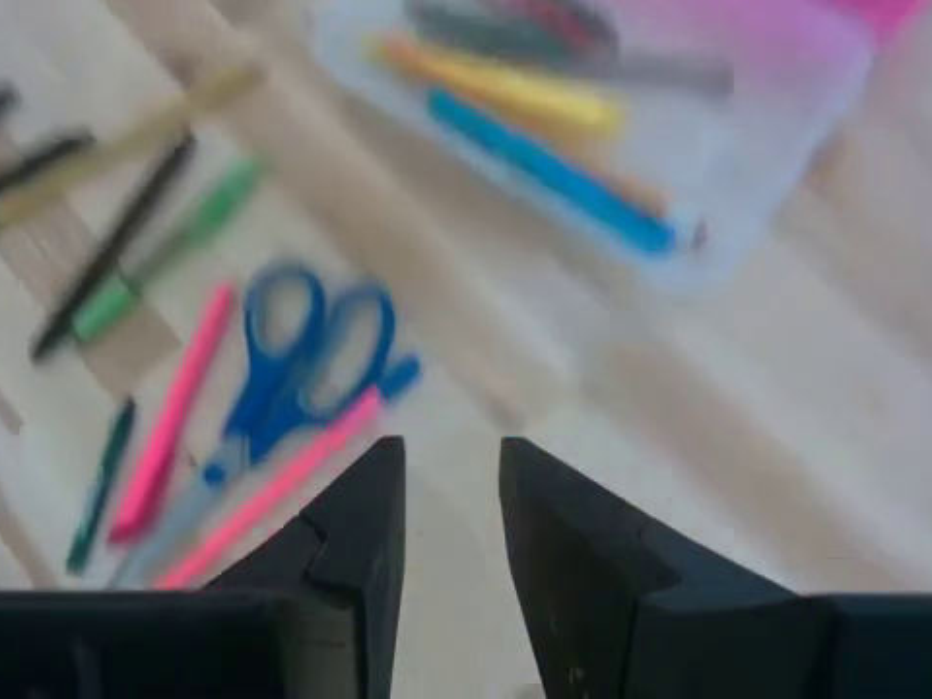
Question: With 26 cm more along my pointing direction, would I still be short of the scissors at pixel (278,408)?
Answer: No.

Question: What's the left-right separation from the fingertips to the scissors at pixel (278,408) (centimetres)? Just the number. Positive means right.
Answer: -6.5

